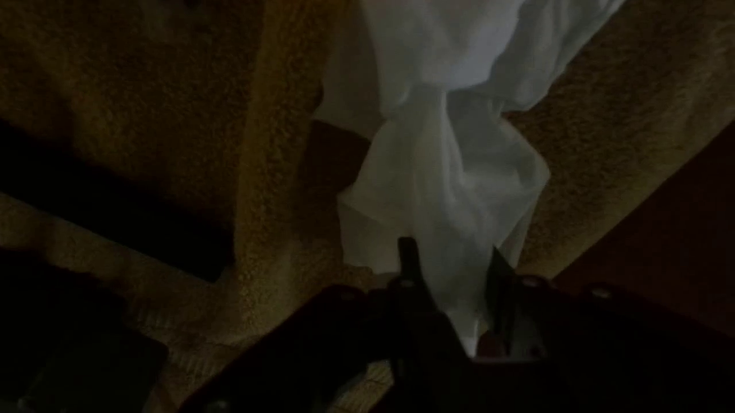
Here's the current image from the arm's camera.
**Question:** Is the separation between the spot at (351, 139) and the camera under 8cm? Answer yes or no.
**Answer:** no

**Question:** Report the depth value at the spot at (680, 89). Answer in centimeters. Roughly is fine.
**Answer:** About 15cm.

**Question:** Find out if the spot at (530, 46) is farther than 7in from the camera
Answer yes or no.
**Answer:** no

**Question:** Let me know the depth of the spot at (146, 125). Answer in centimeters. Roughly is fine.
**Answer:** 16cm or so.

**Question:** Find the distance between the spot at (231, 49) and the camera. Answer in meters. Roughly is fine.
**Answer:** The depth is 0.14m.

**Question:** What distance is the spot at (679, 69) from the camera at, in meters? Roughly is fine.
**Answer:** It's 0.14m away.

